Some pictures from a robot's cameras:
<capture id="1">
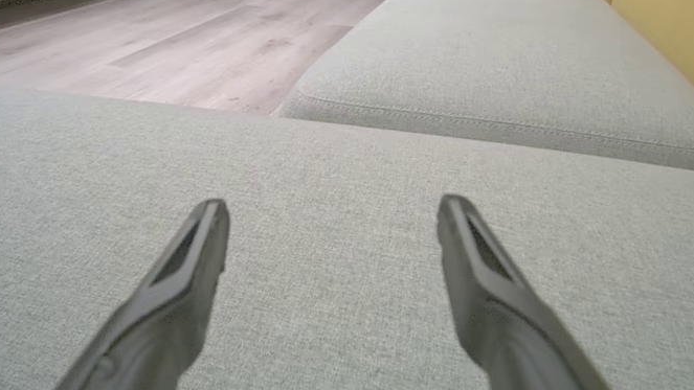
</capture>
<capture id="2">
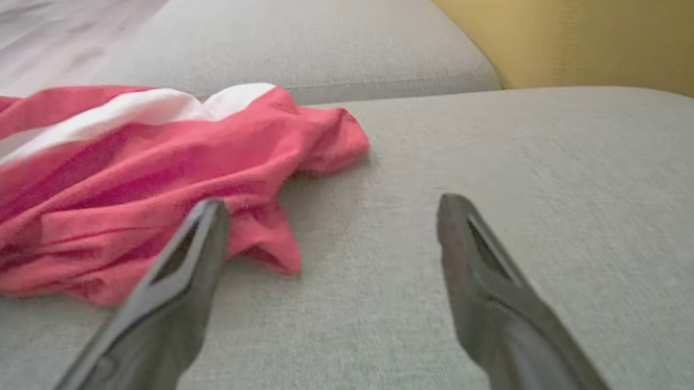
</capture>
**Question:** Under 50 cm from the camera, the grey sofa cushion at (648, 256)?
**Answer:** Yes.

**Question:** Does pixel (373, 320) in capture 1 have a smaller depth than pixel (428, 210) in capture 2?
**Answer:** Yes.

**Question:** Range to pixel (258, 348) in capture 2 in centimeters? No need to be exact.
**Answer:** 22 cm.

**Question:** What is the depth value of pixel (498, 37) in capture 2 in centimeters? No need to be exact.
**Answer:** 71 cm.

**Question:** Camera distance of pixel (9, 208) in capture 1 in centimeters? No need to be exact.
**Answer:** 31 cm.

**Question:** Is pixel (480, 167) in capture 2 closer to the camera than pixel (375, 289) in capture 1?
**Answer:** No.

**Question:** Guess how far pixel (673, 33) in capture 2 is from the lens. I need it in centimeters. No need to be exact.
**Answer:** 57 cm.

